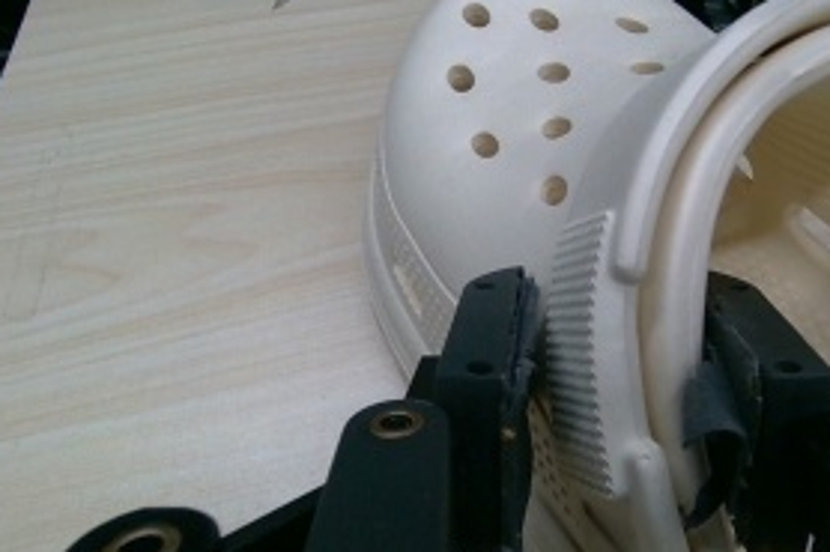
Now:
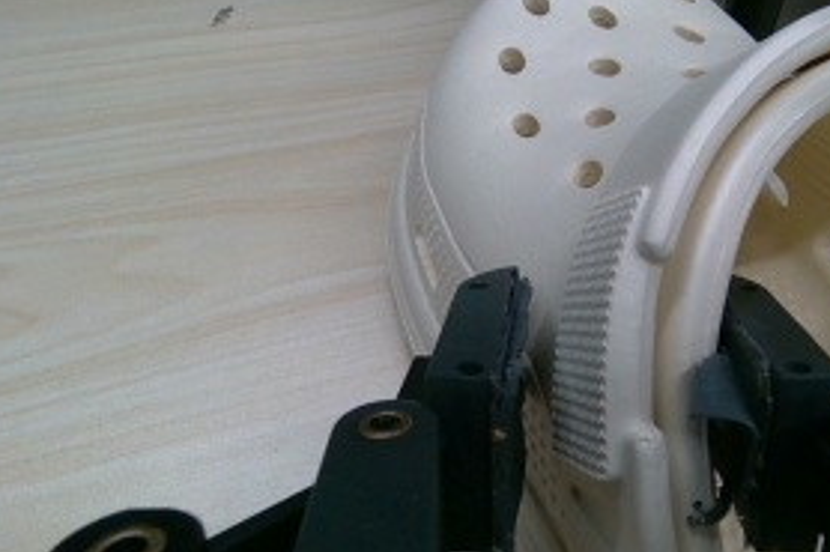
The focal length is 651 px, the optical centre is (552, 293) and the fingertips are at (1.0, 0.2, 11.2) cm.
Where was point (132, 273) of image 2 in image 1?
[201, 237]
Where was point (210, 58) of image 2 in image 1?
[271, 40]
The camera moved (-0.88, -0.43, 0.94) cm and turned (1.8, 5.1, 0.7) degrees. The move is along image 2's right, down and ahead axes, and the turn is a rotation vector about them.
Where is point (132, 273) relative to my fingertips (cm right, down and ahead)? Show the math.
Match in image 1: (201, 237)
Lens distortion: small
Without the rotation = (201, 237) rotated by (-1.8, -5.1, -0.7) degrees = (123, 260)
Disparity in y = 260 - 273 = -13 px
Pixels from centre = 260 - 293 = -33 px
Depth = (focal length * move down - pixels from centre * move ahead) / disparity = (651 * (-0.43) - (-33) * 0.94) / (-13) = (-279.93 - (-31.02)) / (-13) = -248.91 / (-13) = 19.1 cm
Right of the camera = (x - centre x) * depth / focal length = (132 - 552) * 19.1 / 651 = -12.3 cm
Down from the camera = (y - centre y) * depth / focal length = (273 - 293) * 19.1 / 651 = -0.6 cm
Offset = (right, down, depth) - fingertips = (-12.3, -0.6, 19.1) - (1.0, 0.2, 11.2) = (-13.3, -0.8, 7.9) cm
Would closing now pinch that exact spot? no
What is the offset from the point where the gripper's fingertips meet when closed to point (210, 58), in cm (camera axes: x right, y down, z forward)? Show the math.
Match in image 1: (271, 40)
Lens distortion: small
Without the rotation = (271, 40) rotated by (-1.8, -5.1, -0.7) degrees = (200, 57)
Disparity in x = 200 - 210 = -10 px
Pixels from centre = 200 - 552 = -352 px
Depth = (focal length * move right - pixels from centre * move ahead) / disparity = (651 * (-0.88) - (-352) * 0.94) / (-10) = (-572.88 - (-330.88)) / (-10) = -242 / (-10) = 24.2 cm
Right of the camera ~ -12.9 cm
Down from the camera ~ -8.8 cm
Offset = (right, down, depth) - fingertips = (-12.9, -8.8, 24.2) - (1.0, 0.2, 11.2) = (-13.9, -9.0, 13.0) cm
Would closing now pinch that exact spot? no
